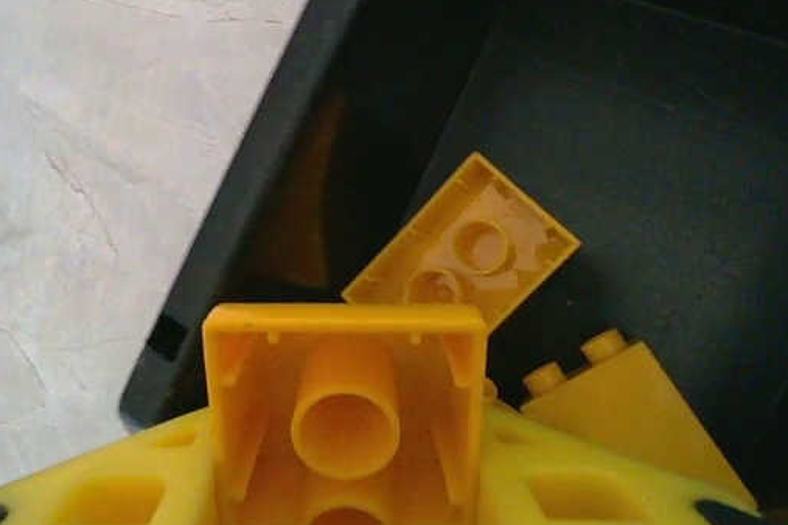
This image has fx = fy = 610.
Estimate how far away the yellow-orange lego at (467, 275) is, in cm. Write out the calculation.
Actual span ≈ 3.0 cm
Endpoints: (410, 222), (509, 314)
Apparent span = √((509 - 410)² + (314 - 222)²) = 135 px
Distance from the camera = focal length × actual span / apparent span = 610 × 3.0 / 135 = 13.6 cm
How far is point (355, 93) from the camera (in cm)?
11.6
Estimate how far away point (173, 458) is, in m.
0.073
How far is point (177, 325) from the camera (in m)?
0.105
